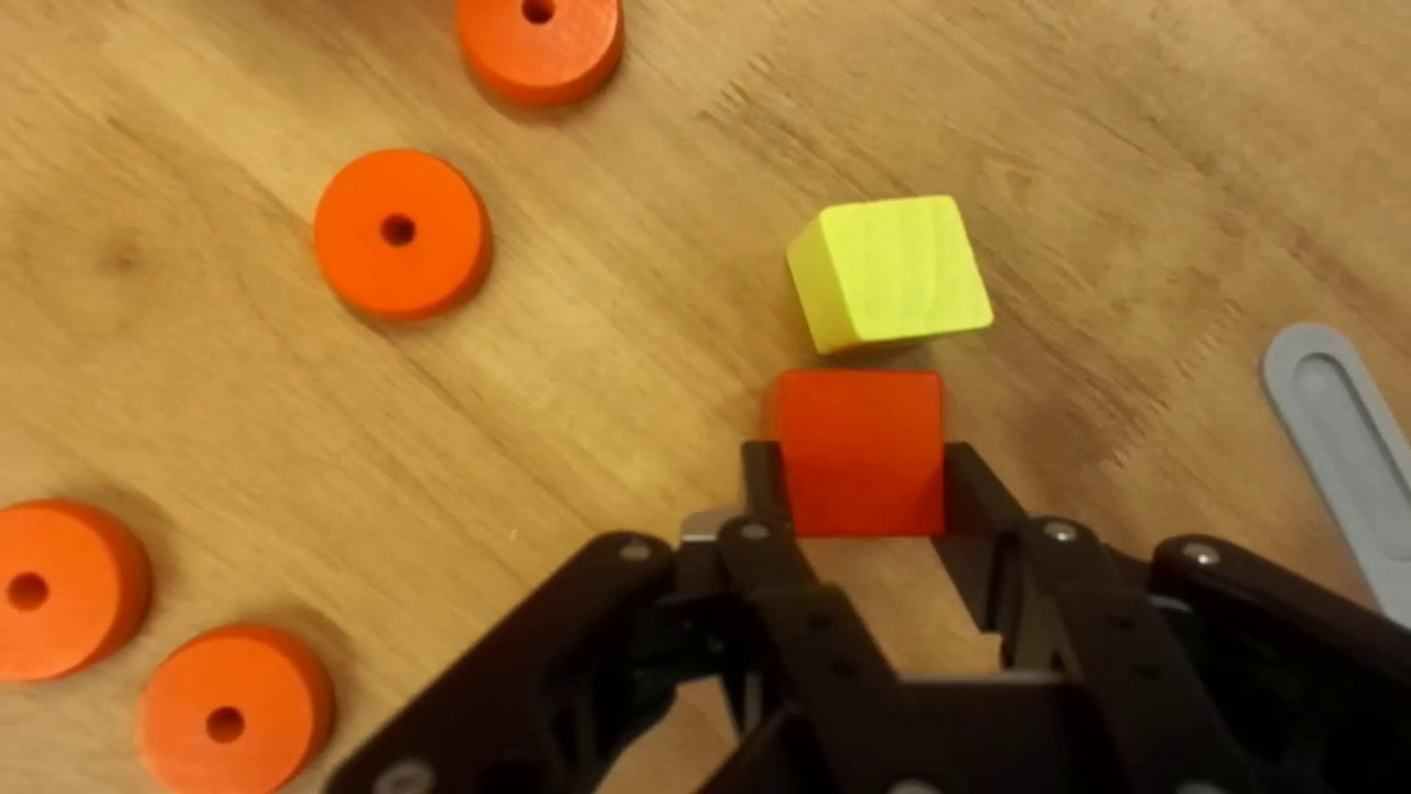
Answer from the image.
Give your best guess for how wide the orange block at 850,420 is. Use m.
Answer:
0.033 metres
